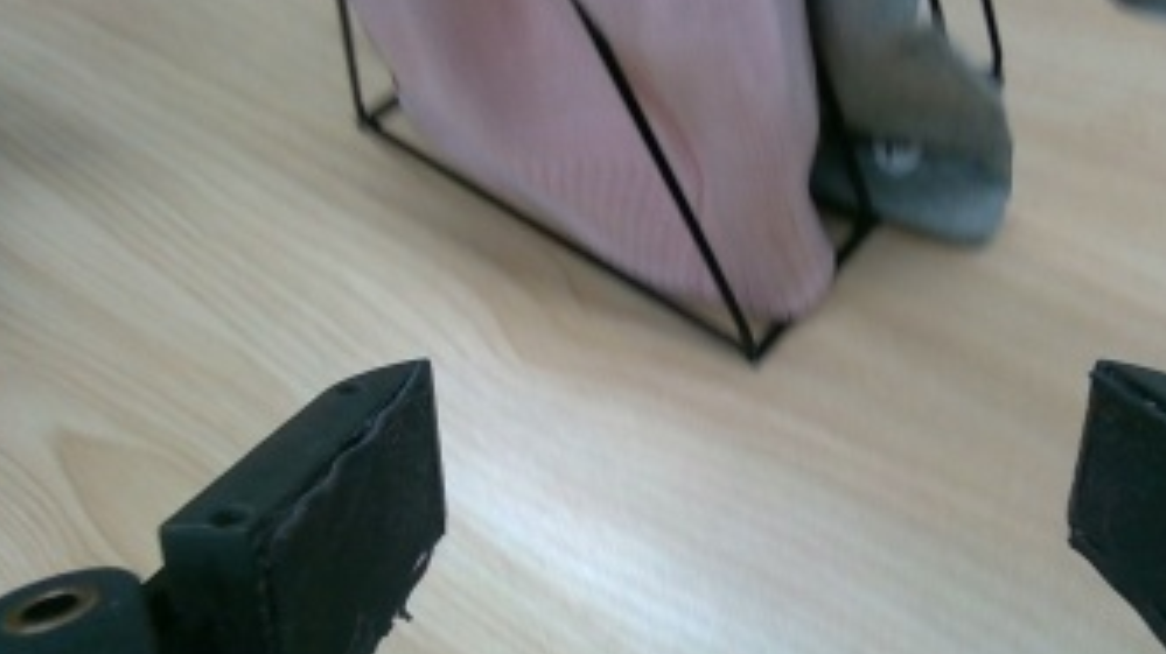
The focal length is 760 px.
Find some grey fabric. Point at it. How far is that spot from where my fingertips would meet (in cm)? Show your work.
Where the fingertips would meet: pixel (752, 390), depth ≈ 11.2 cm
Grey fabric: pixel (919, 99), depth ≈ 20.3 cm
Ahead = object depth - fingertip depth = 20.3 - 11.2 = 9.1 cm
Right of the fingertips ≈ 5.2 cm
Down from the fingertips ≈ -7.2 cm
Total distance = √(ahead² + right² + down²) = √(9.1² + 5.2² + (-7.2)²) = 12.7 cm
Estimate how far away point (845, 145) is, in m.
0.226
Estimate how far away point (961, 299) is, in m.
0.229
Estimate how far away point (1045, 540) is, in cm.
18.2
